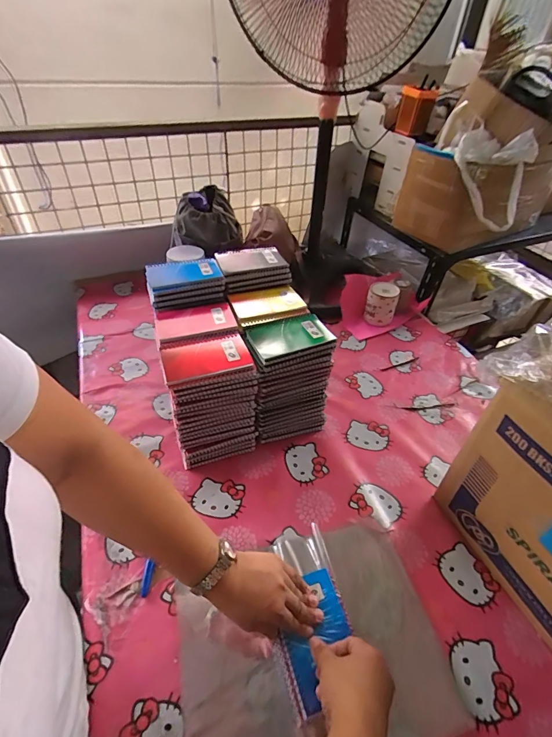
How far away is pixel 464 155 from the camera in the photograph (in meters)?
0.882

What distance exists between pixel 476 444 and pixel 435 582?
0.222m

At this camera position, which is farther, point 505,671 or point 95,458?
point 505,671

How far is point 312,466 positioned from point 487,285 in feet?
3.384

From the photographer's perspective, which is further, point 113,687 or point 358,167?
point 358,167

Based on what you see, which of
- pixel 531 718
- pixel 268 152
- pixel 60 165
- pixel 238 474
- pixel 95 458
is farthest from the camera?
pixel 268 152

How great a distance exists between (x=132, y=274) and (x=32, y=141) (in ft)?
1.228

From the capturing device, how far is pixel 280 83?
61.34 inches

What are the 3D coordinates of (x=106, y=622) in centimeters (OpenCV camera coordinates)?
(-22.6, 33.7, 48.9)

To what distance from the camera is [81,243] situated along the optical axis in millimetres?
1049

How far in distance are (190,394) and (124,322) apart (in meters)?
0.516

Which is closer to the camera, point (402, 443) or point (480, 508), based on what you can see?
point (480, 508)

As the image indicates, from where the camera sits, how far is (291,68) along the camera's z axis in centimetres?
68.5

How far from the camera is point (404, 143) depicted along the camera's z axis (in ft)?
3.307

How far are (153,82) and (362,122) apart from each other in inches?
52.45

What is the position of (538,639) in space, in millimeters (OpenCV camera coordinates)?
(353, 363, 493)

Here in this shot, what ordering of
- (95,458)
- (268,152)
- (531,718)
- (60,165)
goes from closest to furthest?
(95,458) < (531,718) < (60,165) < (268,152)

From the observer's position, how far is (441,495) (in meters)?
0.611

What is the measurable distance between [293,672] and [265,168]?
122.4 cm

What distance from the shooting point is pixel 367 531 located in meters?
0.592

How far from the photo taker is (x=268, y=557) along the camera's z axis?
1.505ft

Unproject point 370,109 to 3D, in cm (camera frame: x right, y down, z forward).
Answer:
(28.1, -77.3, 109.8)

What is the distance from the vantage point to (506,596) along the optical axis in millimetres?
531
